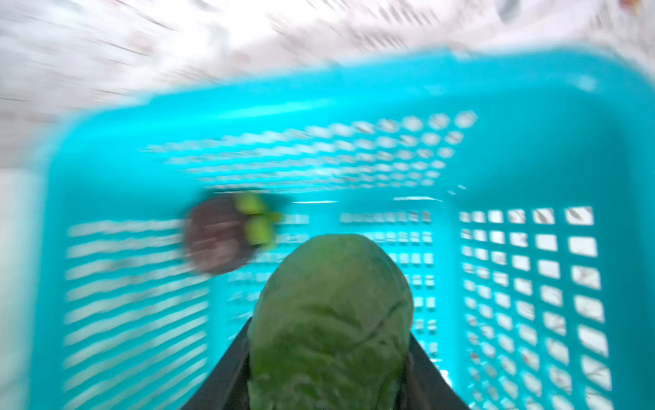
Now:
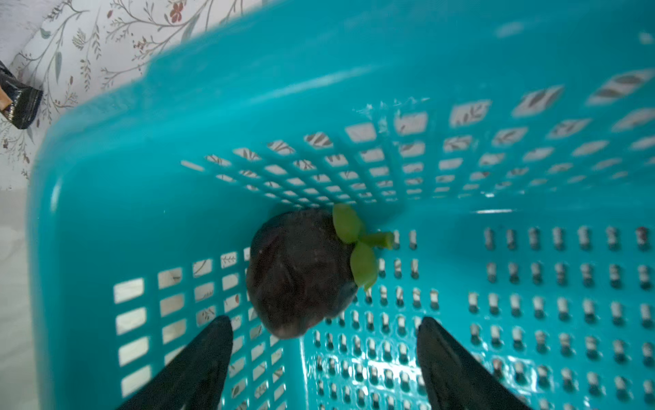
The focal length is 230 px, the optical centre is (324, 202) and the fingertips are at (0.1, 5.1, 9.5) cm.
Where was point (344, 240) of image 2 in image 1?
[245, 211]
